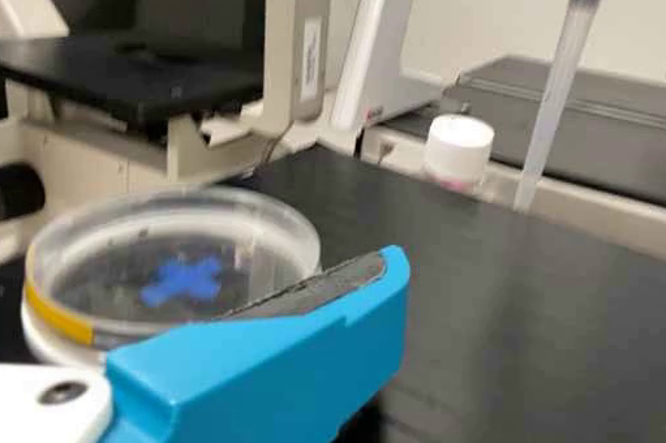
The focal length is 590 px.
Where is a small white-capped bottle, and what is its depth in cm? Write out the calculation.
Pixel: (459, 146)
Edges: (426, 139), (488, 160)
Span in the image = sqrt((488 - 426)^2 + (160 - 139)^2) = 65 px
Physical span: about 3.9 cm
Distance = focal length * physical span / span in the image = 590 * 3.9 / 65 = 35.4 cm
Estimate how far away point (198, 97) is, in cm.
37.0
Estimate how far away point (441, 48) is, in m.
1.21
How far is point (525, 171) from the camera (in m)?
0.36
